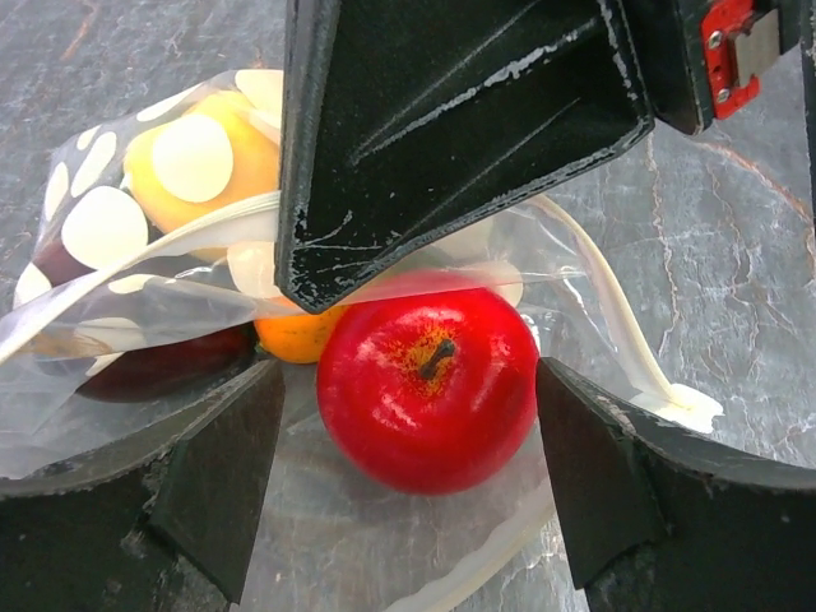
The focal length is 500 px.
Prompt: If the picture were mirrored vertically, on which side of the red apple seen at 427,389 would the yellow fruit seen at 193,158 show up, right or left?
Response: Left

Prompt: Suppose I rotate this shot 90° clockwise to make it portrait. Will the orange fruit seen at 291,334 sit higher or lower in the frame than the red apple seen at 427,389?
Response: Higher

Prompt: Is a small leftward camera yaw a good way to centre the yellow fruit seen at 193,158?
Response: Yes

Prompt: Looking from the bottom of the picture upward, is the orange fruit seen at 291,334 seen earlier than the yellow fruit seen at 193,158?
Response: Yes

